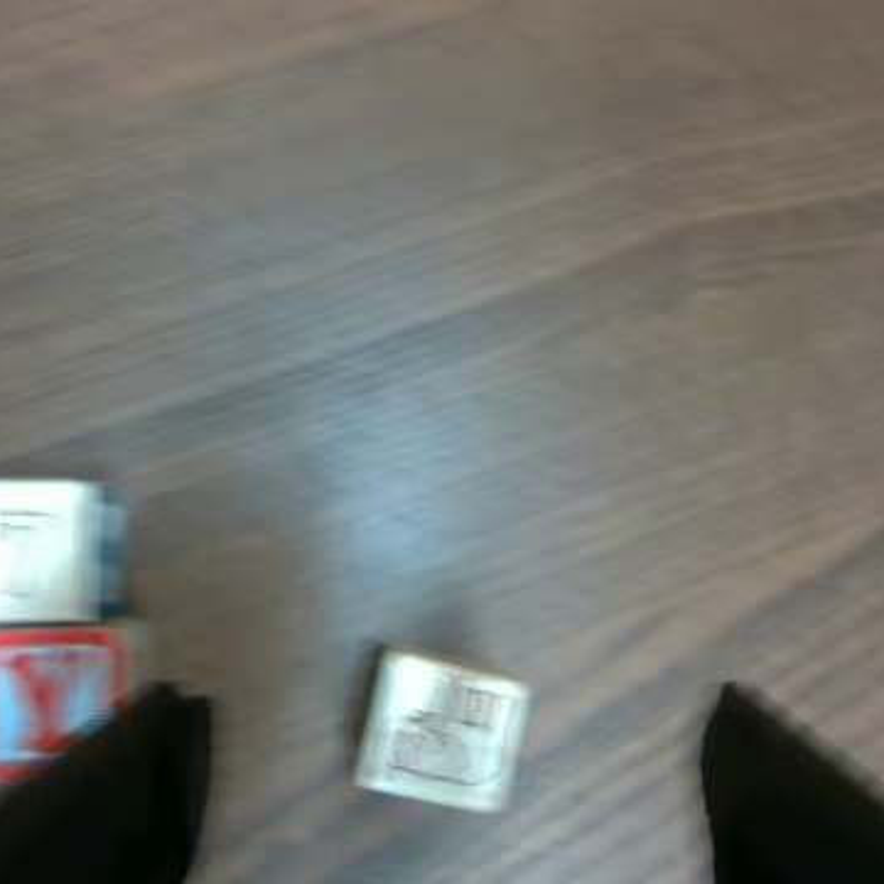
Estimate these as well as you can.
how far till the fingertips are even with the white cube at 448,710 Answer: approx. 2.4 inches
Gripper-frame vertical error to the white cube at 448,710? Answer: down: 2.3 inches
